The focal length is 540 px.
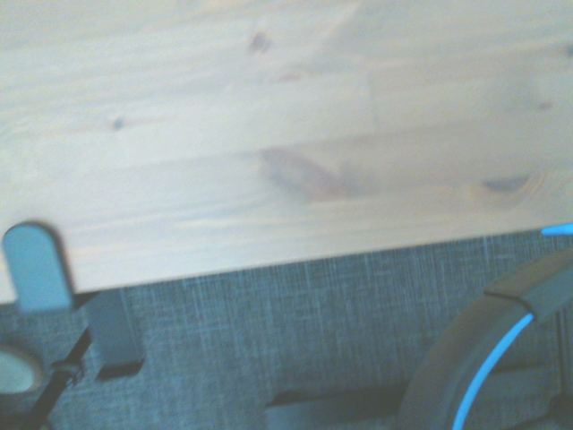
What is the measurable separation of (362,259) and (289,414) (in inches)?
14.67

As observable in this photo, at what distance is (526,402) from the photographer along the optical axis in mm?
1202

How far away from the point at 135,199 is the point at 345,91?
16.4 centimetres

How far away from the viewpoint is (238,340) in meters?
1.19

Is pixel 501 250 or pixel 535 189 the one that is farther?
pixel 501 250

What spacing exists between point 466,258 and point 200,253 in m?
0.91

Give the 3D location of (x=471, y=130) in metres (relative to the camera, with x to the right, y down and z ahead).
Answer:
(0.127, -0.055, 0.379)

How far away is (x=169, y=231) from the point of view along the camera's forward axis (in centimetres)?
38.6

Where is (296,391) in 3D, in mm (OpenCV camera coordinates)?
(20, 401, 1204)

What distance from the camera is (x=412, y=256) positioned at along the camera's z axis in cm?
117.4

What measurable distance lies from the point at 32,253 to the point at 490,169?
32.3 cm

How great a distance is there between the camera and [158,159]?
14.95 inches

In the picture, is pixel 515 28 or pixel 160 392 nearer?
pixel 515 28

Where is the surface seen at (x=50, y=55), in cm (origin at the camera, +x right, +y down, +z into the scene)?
(-16.1, -10.5, 37.1)

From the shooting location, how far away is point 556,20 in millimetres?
371

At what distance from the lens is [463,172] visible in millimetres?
382

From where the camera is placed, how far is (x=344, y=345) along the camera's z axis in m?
1.19

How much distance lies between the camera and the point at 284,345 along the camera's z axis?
1.19 m

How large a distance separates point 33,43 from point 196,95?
114mm

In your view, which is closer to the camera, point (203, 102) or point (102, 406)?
point (203, 102)

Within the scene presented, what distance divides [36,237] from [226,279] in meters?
0.81
